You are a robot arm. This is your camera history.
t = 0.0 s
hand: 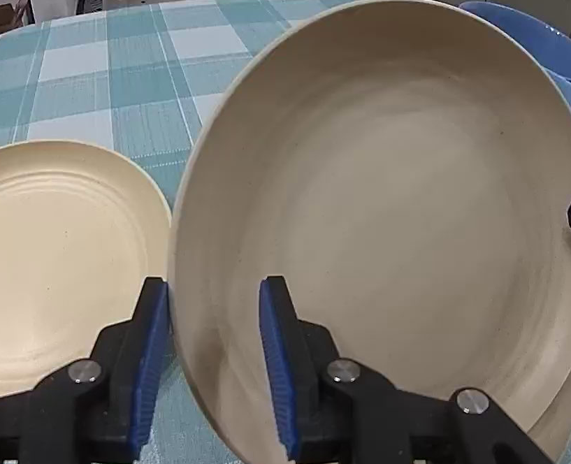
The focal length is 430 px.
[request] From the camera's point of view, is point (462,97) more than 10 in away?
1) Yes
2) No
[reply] 2)
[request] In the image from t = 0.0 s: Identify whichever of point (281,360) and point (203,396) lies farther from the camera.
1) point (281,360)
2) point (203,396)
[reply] 2)
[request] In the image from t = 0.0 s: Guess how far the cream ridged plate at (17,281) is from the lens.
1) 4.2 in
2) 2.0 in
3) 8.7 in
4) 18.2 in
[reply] 3)
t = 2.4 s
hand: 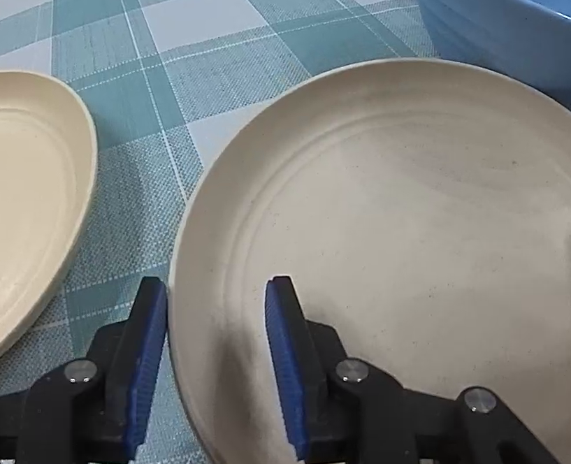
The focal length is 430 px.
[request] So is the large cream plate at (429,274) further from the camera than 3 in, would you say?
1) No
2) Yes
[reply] 2)
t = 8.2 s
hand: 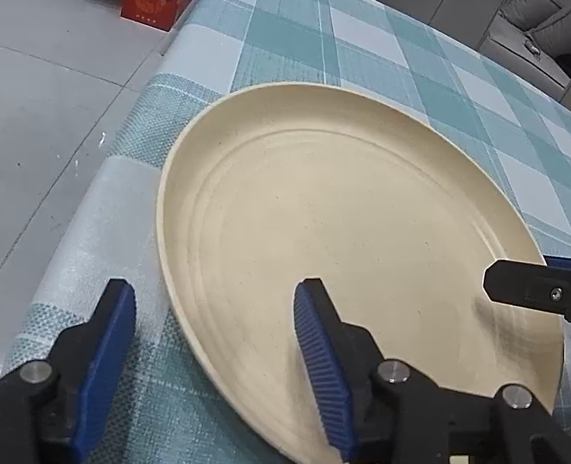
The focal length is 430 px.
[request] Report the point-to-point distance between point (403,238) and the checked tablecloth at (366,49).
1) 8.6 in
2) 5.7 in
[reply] 1)
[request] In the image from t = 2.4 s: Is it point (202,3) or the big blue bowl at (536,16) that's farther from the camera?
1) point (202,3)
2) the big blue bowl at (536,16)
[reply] 1)
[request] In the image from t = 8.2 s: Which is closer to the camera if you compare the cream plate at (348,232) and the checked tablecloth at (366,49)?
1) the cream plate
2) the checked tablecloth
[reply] 1)
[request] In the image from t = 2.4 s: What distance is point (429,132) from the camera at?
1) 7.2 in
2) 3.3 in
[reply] 1)
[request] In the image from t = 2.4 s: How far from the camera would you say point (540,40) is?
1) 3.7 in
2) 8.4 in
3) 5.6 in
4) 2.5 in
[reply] 3)
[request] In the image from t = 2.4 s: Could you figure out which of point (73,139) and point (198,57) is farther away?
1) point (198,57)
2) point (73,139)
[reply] 1)
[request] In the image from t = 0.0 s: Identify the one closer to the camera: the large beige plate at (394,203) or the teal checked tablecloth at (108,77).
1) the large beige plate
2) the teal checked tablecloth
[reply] 1)
